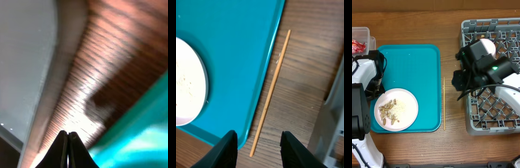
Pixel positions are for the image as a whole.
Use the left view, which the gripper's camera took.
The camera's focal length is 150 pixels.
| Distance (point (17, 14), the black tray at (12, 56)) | 30 millimetres |
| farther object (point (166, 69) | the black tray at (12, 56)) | the black tray at (12, 56) |
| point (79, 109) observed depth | 104 millimetres |
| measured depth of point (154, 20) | 68 millimetres |
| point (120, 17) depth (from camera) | 72 millimetres |
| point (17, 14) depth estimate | 91 millimetres |
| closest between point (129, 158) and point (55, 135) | point (129, 158) |
